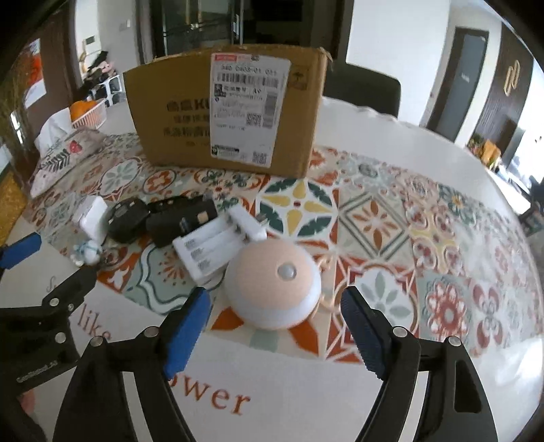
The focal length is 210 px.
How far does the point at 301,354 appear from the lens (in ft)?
0.456

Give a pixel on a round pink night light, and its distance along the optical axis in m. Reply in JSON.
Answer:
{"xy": [274, 286], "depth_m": 0.135}

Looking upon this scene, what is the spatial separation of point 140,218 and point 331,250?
19.3 centimetres

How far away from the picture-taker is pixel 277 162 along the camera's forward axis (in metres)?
0.232

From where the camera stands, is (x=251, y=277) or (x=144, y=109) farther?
(x=144, y=109)

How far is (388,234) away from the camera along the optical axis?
21.0cm

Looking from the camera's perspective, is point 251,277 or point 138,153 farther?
point 138,153

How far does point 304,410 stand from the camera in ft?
0.367

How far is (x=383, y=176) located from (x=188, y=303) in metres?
0.297

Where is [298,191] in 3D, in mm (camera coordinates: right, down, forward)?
(27, -50, 242)

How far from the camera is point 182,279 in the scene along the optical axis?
17.0cm

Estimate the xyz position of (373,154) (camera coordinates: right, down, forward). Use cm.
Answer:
(16.9, -13.7, 31.3)

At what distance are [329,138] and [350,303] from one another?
0.313 meters

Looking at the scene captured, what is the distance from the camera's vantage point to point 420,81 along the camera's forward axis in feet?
2.744

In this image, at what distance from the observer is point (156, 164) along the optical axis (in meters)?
0.264

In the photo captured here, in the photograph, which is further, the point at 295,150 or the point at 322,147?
the point at 322,147

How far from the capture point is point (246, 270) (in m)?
0.140

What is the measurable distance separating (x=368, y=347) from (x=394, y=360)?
0.019 m
